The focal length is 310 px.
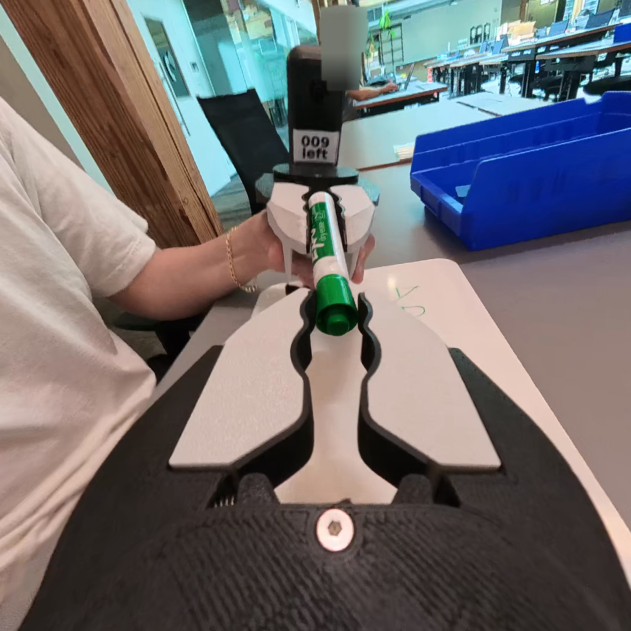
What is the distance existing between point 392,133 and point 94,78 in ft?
2.838

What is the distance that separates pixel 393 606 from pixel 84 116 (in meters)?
1.026

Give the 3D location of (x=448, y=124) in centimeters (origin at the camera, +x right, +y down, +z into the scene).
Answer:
(44.9, -63.6, 100.0)

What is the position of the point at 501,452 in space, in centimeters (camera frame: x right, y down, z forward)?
(3.9, 2.9, 6.3)

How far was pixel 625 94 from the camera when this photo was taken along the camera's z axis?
1.291 feet

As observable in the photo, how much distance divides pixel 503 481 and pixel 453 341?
206 millimetres

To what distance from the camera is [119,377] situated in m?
0.362

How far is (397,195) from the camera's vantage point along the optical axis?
1.860ft

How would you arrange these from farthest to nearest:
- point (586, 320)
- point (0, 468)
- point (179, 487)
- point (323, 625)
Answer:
point (0, 468)
point (586, 320)
point (179, 487)
point (323, 625)

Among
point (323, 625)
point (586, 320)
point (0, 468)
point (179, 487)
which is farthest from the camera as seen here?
point (0, 468)

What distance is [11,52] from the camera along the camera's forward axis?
2.365 metres

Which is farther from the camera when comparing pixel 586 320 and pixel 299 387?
pixel 586 320

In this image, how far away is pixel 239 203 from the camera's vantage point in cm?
371.6

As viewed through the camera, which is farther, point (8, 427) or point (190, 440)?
point (8, 427)

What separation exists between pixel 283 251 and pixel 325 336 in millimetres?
106

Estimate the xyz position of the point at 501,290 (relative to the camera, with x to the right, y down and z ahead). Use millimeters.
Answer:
(179, -24, 286)

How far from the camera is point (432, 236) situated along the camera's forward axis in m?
0.409

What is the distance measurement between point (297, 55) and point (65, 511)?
401 millimetres

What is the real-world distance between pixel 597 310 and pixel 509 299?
0.064m

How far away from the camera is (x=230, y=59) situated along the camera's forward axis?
14.957 ft

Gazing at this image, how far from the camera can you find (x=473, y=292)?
0.293 metres

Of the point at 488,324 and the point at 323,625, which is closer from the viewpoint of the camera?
the point at 323,625

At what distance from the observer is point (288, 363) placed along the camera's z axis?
8.9cm
